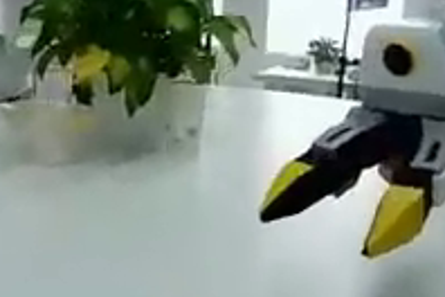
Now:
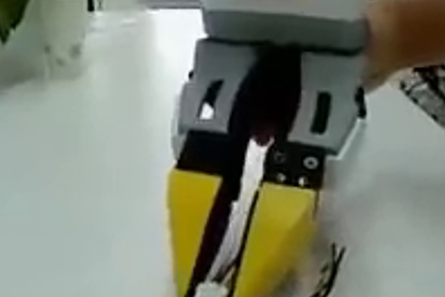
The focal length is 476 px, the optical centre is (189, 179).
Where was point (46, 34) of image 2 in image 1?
[168, 113]
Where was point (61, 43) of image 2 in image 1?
[181, 123]
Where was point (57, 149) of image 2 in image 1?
[172, 224]
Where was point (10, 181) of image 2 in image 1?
[131, 246]
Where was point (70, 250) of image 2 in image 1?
out of view
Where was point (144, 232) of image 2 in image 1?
out of view
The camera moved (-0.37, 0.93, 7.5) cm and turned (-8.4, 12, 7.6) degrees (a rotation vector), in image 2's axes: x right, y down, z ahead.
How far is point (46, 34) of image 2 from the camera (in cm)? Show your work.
In image 1: (168, 113)
Lens distortion: too large to triangulate
Depth ~ 62.1 cm
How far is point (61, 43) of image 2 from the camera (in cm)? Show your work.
In image 1: (181, 123)
Lens distortion: too large to triangulate
Depth ~ 63.6 cm
